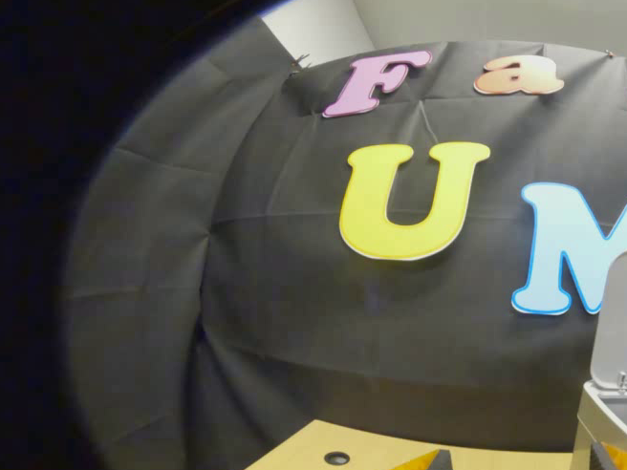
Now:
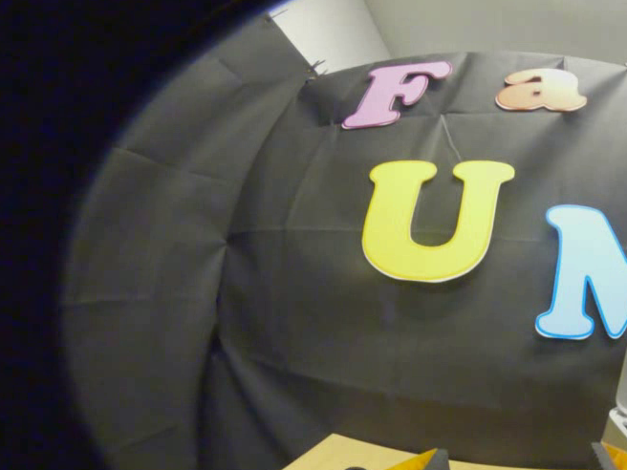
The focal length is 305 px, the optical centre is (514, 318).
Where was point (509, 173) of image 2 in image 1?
[485, 153]
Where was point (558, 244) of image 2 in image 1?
[534, 220]
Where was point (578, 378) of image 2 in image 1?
[556, 354]
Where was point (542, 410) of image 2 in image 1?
[521, 389]
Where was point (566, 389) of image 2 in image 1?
[545, 367]
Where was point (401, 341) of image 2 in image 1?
[379, 321]
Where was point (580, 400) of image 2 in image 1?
[558, 376]
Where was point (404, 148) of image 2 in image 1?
[382, 133]
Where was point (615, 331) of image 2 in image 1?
[592, 307]
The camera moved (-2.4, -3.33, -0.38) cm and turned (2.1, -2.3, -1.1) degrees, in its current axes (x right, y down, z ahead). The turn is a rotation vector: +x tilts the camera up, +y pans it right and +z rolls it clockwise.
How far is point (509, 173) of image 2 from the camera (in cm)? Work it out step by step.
In image 1: (485, 153)
Lens distortion: too large to triangulate
Estimated depth ≈ 65.1 cm
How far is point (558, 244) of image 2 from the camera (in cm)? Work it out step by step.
In image 1: (534, 220)
Lens distortion: too large to triangulate
Estimated depth ≈ 66.4 cm
